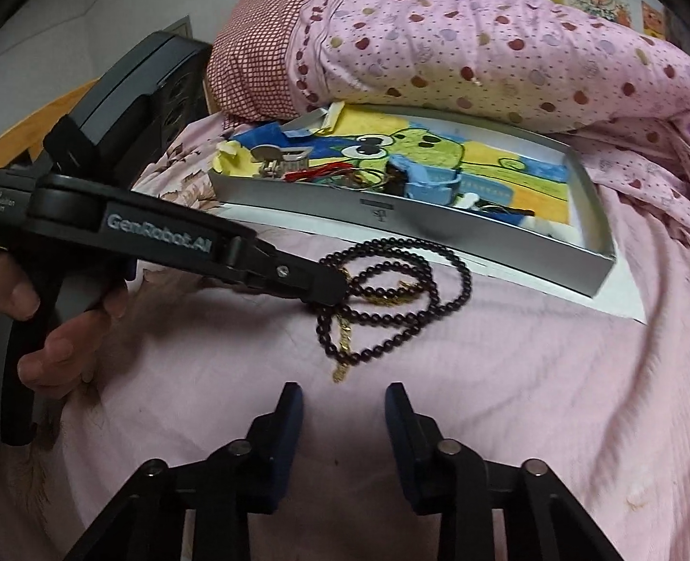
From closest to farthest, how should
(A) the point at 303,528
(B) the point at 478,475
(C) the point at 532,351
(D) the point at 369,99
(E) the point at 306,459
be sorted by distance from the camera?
(B) the point at 478,475
(A) the point at 303,528
(E) the point at 306,459
(C) the point at 532,351
(D) the point at 369,99

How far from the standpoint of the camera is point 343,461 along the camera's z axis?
0.10 meters

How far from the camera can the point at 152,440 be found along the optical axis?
10.4cm

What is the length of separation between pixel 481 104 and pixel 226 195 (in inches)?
12.29

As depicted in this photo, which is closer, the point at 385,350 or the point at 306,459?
the point at 306,459

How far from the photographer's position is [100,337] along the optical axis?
0.10 meters

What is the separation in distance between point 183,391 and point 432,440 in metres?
0.12

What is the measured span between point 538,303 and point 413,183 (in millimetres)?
108

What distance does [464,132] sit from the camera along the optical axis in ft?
1.10

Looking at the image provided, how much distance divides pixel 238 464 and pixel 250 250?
6.9 centimetres

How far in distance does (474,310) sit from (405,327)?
0.135 ft

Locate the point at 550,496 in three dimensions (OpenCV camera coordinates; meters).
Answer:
(0.054, 0.053, 0.047)

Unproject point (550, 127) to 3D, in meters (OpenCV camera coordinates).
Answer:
(0.251, -0.199, 0.269)

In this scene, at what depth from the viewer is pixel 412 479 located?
0.07m

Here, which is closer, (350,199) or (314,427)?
(314,427)

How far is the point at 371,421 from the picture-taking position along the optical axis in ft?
0.37

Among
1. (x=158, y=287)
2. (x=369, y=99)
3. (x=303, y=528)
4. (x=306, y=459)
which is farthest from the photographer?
(x=369, y=99)

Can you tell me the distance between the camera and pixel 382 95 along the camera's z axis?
349mm

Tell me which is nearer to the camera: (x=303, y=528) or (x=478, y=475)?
(x=478, y=475)

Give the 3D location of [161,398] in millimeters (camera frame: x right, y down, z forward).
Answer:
(-94, 57, 122)

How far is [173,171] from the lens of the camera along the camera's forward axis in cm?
34.4

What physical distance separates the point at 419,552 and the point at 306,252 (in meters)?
0.18

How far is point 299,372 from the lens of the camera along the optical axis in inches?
5.22
